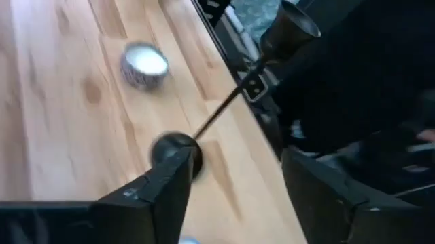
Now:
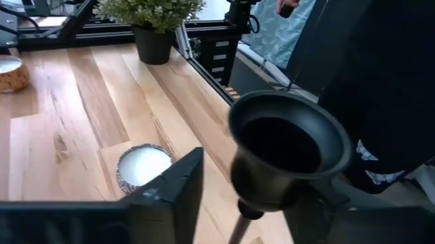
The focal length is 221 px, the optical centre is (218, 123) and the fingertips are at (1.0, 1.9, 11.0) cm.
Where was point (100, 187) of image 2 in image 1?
[100, 65]
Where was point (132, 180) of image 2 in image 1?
[135, 66]
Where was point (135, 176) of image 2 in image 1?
[137, 64]
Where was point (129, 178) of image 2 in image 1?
[133, 64]
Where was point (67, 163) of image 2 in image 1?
[71, 36]
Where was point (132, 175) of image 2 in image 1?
[135, 63]
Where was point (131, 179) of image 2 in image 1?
[134, 65]
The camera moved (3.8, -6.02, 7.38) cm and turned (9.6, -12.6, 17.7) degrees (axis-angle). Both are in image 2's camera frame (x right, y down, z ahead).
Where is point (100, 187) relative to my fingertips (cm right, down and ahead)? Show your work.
In image 1: (100, 65)
Lens distortion: small
Without the rotation = (100, 65) rotated by (-9.6, 12.6, -17.7) degrees = (152, 133)
Parallax in y = 133 − 187 = -54 px
Pixels from centre = 133 − 123 = 10 px
Depth = (focal length × move down − pixels from centre × move ahead) / parallax = (221 × (-6.02) − 10 × 7.38) / (-54) = (-1330.42 − 73.8) / (-54) = -1404.22 / (-54) = 26.0 cm
Right of the camera ≈ -14.2 cm
Down from the camera ≈ 7.6 cm
Offset = (right, down, depth) − fingertips = (-14.2, 7.6, 26.0) − (1.0, 1.9, 11.0) = (-15.2, 5.7, 15.0) cm
Is that point where the fingertips would close? no
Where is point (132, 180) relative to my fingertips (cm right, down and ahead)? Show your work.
In image 1: (135, 66)
Lens distortion: small
Without the rotation = (135, 66) rotated by (-9.6, 12.6, -17.7) degrees = (181, 124)
Parallax in y = 124 − 180 = -56 px
Pixels from centre = 124 − 123 = 1 px
Depth = (focal length × move down − pixels from centre × move ahead) / parallax = (221 × (-6.02) − 1 × 7.38) / (-56) = (-1330.42 − 7.38) / (-56) = -1337.8 / (-56) = 23.9 cm
Right of the camera = (x − centre x) × depth / focal length = (132 − 218) × 23.9 / 221 = -9.3 cm
Down from the camera = (y − centre y) × depth / focal length = (180 − 123) × 23.9 / 221 = 6.2 cm
Offset = (right, down, depth) − fingertips = (-9.3, 6.2, 23.9) − (1.0, 1.9, 11.0) = (-10.3, 4.3, 12.9) cm
Is that point where the fingertips would close? no
